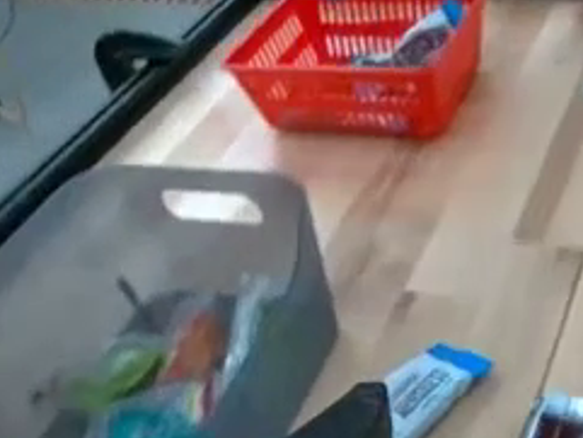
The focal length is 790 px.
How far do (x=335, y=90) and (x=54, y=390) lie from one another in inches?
9.23

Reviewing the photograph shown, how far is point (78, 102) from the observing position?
9.027 feet

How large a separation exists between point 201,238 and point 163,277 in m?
0.040

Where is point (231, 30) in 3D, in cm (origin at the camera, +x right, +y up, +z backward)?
(-4.7, 15.9, -70.5)

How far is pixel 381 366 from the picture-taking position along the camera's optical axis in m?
0.366

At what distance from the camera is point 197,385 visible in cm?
36.5

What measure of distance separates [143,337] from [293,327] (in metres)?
0.099

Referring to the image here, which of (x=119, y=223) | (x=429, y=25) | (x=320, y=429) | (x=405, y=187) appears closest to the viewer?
(x=320, y=429)

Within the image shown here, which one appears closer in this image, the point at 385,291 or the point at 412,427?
the point at 412,427

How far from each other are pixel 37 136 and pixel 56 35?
75.6 cm

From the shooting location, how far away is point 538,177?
1.428ft

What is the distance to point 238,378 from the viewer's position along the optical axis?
0.316m

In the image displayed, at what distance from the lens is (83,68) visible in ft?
9.645

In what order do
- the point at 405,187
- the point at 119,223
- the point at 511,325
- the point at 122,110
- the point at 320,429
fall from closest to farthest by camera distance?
the point at 320,429 < the point at 511,325 < the point at 119,223 < the point at 405,187 < the point at 122,110

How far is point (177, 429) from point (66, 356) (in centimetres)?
10.7

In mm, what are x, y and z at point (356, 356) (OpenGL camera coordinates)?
(32, -67, -377)

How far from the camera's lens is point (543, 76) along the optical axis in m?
0.513

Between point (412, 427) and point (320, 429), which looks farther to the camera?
point (412, 427)

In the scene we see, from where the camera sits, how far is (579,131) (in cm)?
45.5

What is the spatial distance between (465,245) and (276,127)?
18.5 centimetres

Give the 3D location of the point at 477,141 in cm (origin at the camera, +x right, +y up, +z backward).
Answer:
(11.6, 4.8, -48.0)

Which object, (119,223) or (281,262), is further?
(119,223)

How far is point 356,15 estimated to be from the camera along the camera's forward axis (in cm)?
57.8
